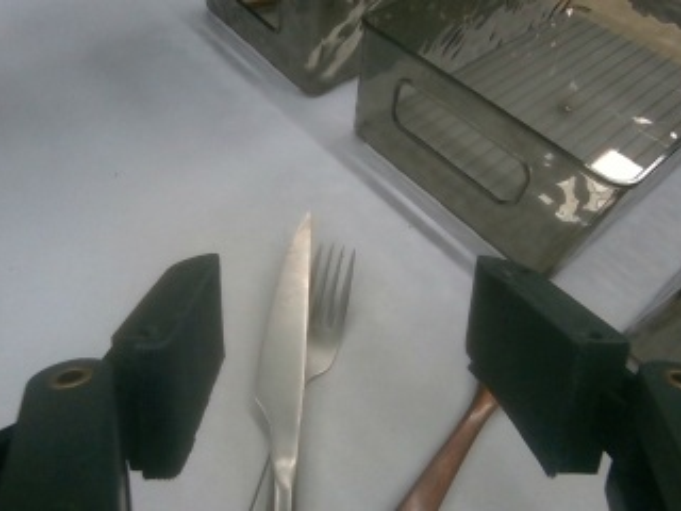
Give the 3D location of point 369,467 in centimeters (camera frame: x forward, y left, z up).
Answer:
(19.5, -1.2, -8.9)

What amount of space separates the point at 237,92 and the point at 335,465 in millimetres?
250

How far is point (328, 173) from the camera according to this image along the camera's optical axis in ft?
0.93

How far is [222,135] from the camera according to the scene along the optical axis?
11.74 inches

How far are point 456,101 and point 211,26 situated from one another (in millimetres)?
241

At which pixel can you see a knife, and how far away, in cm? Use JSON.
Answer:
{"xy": [286, 343], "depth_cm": 20.4}

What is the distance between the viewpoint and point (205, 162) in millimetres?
284

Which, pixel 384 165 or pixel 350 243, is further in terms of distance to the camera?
pixel 384 165

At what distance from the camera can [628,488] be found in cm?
6.6

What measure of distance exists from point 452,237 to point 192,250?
144 millimetres

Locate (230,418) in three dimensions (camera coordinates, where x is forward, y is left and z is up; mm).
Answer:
(201, 49, -72)

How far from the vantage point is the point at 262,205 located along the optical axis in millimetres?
268

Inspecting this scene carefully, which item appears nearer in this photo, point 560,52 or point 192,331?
point 192,331

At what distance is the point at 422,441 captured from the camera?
7.94 inches

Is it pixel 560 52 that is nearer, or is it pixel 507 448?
pixel 507 448

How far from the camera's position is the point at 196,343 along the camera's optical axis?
3.11 inches

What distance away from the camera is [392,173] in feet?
0.94

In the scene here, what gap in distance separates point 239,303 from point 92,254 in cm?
8.8
